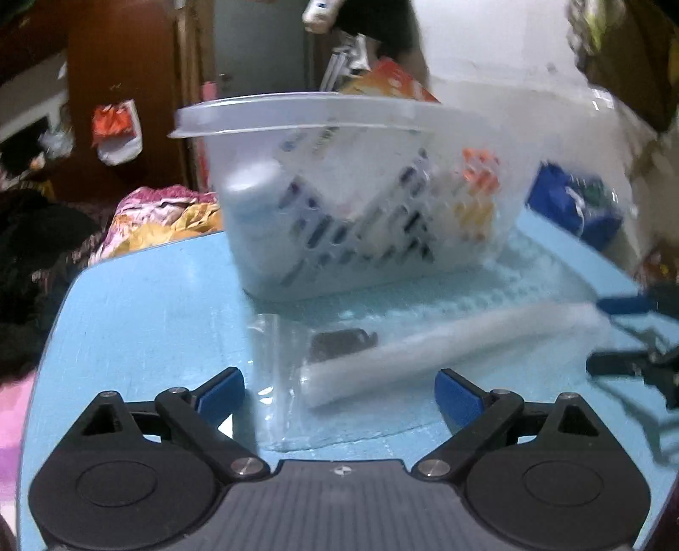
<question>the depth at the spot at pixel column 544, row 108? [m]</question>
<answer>0.644 m</answer>
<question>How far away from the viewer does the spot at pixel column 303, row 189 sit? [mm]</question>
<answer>167 mm</answer>
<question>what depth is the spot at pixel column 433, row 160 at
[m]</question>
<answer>0.176 m</answer>
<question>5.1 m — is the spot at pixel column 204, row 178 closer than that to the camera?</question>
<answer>yes</answer>
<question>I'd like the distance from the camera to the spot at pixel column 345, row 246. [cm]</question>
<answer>20.2 cm</answer>
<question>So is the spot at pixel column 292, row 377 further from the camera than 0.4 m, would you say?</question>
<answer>no</answer>
